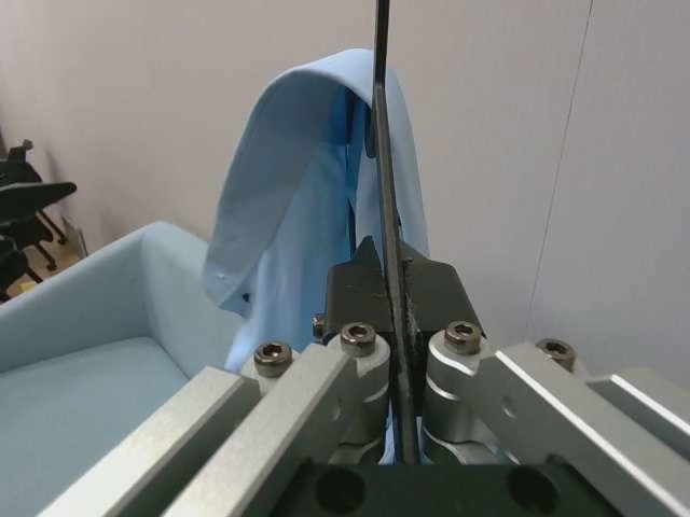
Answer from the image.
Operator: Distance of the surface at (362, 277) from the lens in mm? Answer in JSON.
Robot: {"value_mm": 158}
